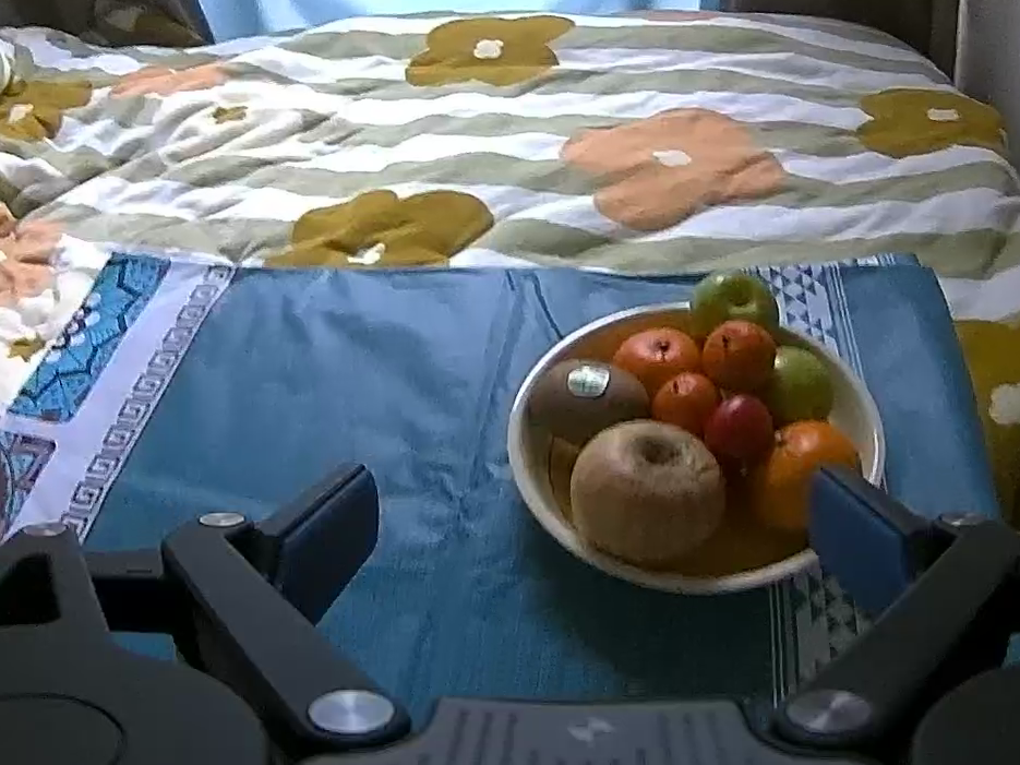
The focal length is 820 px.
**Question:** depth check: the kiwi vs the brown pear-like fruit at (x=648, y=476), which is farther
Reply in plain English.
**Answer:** The kiwi is deeper.

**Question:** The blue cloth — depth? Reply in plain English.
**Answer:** It's roughly 509 mm from the lens.

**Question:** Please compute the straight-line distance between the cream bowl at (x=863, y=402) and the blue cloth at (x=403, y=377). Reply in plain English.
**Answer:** Roughly 281 mm.

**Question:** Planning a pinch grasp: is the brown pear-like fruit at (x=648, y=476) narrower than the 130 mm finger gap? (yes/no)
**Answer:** Yes.

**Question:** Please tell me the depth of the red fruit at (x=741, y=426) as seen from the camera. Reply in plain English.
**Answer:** 387 mm or so.

